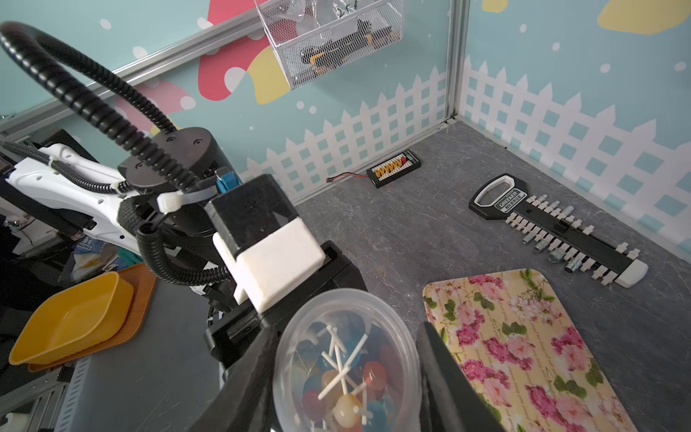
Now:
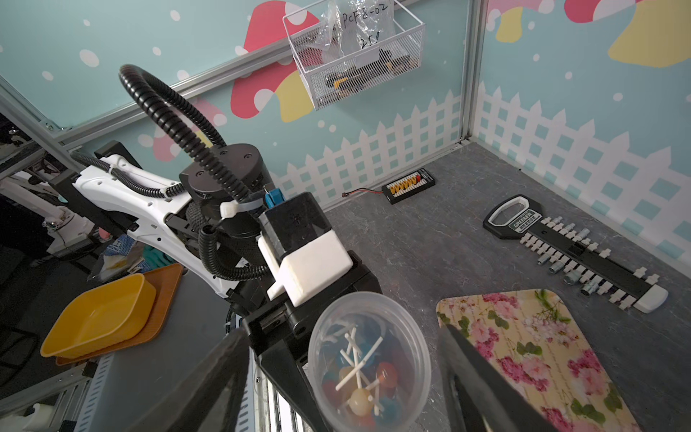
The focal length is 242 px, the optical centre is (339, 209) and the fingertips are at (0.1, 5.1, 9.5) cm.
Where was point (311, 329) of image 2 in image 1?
[278, 340]
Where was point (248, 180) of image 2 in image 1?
[199, 169]
